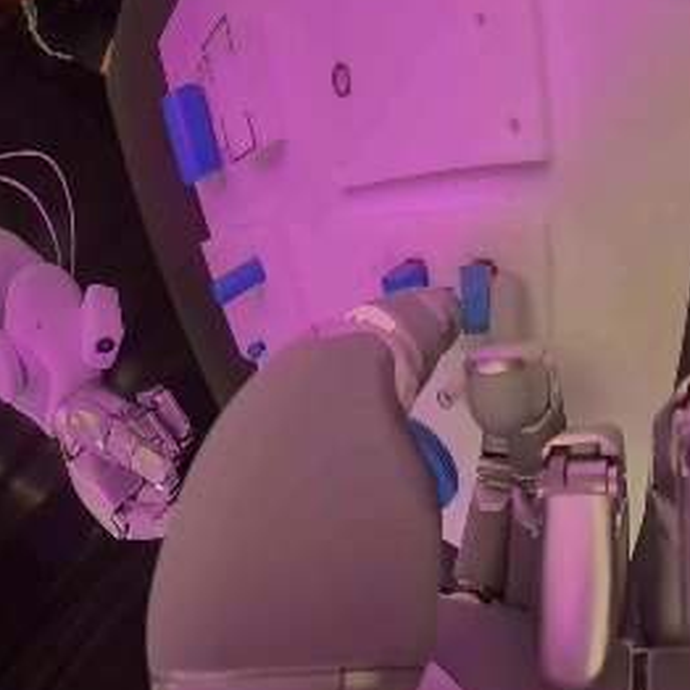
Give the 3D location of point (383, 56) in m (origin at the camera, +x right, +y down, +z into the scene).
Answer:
(0.011, -0.097, 0.135)

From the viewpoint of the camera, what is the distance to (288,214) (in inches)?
9.60

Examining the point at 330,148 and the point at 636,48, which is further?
the point at 330,148

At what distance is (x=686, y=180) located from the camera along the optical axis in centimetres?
7.2

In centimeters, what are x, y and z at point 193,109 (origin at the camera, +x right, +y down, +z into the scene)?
(-12.7, -14.9, 26.2)

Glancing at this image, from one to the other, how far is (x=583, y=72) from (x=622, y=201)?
3.7 centimetres

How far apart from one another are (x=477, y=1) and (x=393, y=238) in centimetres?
9.8

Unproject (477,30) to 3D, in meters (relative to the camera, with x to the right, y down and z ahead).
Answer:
(0.039, -0.089, 0.101)

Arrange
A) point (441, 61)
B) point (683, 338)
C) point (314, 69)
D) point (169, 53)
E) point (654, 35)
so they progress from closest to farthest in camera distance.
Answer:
point (654, 35) < point (683, 338) < point (441, 61) < point (314, 69) < point (169, 53)

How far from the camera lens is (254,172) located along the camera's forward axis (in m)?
0.259

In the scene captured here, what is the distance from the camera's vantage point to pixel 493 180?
126 mm

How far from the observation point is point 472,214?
0.451 ft

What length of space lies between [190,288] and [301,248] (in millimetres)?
346

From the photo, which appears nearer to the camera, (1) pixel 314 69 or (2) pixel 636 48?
(2) pixel 636 48

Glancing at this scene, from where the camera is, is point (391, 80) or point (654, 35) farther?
point (391, 80)

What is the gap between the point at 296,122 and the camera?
0.198m

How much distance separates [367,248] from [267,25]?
0.123 meters

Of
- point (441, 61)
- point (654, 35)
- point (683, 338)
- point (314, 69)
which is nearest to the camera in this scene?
point (654, 35)

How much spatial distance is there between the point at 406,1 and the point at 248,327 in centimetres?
28.6

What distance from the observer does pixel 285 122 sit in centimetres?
20.6

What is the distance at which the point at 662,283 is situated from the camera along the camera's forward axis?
3.49 inches

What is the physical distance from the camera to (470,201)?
13.9 cm
